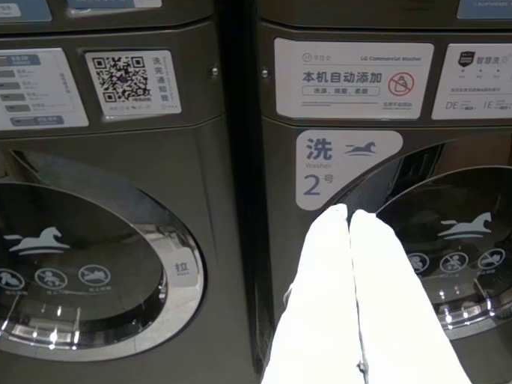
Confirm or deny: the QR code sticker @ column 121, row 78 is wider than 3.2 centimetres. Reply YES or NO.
YES

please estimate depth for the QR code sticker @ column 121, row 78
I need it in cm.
60.5 centimetres

